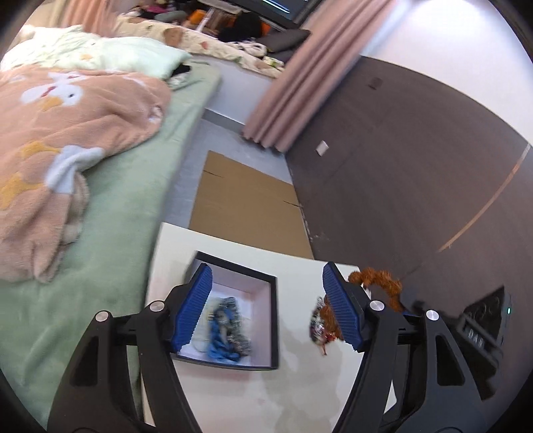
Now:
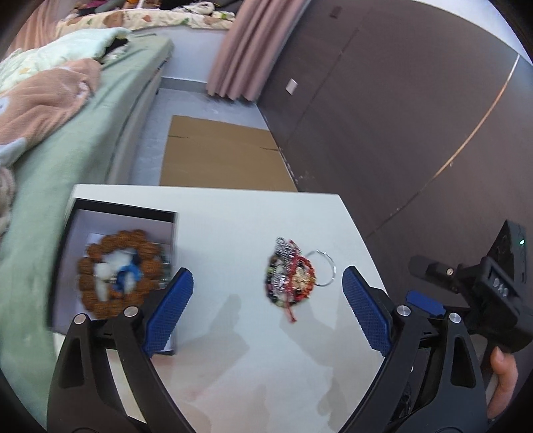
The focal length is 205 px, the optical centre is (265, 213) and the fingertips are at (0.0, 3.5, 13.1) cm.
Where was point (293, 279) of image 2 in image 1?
[328, 327]
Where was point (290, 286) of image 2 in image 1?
[325, 331]
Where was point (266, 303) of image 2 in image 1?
[310, 341]
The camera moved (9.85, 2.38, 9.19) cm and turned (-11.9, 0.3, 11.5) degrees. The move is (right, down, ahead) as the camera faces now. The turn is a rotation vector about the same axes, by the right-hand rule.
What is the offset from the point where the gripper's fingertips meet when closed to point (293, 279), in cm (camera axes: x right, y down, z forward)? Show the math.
In image 1: (328, 327)
Lens distortion: too large to triangulate
Depth: about 22.6 cm
Right of the camera: about 3.1 cm
Down from the camera: about 7.6 cm
Offset = (right, down, depth) - fingertips = (3.1, 7.6, 22.6) - (0.0, 3.5, 13.1) = (3.1, 4.1, 9.5) cm
Between the fingers? no
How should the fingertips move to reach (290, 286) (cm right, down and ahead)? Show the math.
In image 1: (325, 331)
Lens distortion: too large to triangulate
Depth: about 22.3 cm
Right of the camera: about 2.9 cm
Down from the camera: about 8.4 cm
Offset = (right, down, depth) - fingertips = (2.9, 8.4, 22.3) - (0.0, 3.5, 13.1) = (2.9, 4.9, 9.2) cm
Between the fingers? no
